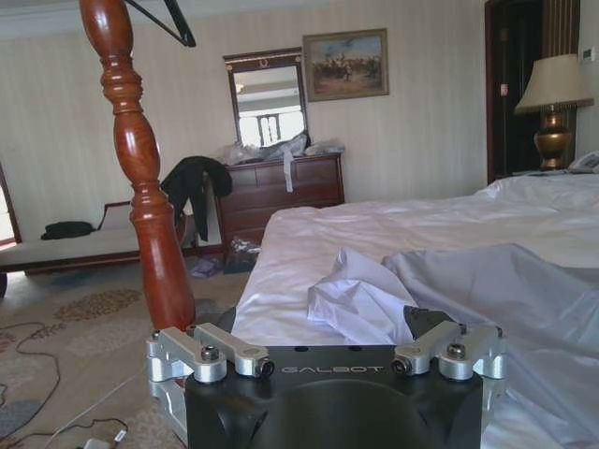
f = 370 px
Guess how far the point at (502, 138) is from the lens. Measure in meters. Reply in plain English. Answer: The estimated depth of the point at (502, 138) from the camera is 3.643 meters.
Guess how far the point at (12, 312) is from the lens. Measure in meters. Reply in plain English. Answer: The estimated depth of the point at (12, 312) from the camera is 2.710 meters.
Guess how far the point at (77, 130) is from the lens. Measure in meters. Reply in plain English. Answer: The estimated depth of the point at (77, 130) from the camera is 3.617 meters.
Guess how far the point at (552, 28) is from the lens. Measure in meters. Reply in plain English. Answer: The estimated depth of the point at (552, 28) from the camera is 2.655 meters.
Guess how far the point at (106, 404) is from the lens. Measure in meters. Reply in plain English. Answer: The estimated depth of the point at (106, 404) from the camera is 1.501 meters.
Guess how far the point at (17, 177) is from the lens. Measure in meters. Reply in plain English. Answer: The estimated depth of the point at (17, 177) from the camera is 3.682 meters.
